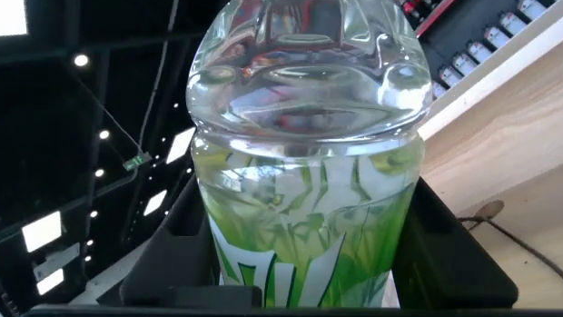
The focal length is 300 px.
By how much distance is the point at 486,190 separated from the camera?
0.483m

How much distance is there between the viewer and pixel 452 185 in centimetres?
50.6

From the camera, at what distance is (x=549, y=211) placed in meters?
0.393

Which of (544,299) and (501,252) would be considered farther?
(501,252)

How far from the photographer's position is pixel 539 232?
1.232ft

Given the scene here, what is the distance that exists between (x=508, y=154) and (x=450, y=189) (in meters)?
0.101

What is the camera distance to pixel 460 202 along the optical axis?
1.680 feet

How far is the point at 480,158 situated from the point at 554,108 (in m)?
0.110

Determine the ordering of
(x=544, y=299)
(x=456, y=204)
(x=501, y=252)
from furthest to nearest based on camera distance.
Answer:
(x=456, y=204)
(x=501, y=252)
(x=544, y=299)

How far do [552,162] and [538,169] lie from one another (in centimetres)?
1.8

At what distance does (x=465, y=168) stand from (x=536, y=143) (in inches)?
3.78

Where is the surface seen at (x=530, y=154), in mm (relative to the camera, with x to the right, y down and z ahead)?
(360, -5, 430)

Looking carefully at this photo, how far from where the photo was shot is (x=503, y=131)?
0.435 meters

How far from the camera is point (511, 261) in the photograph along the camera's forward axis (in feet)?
1.204

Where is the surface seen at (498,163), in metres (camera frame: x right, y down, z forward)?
(0.334, 0.007, 0.456)

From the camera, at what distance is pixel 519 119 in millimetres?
417
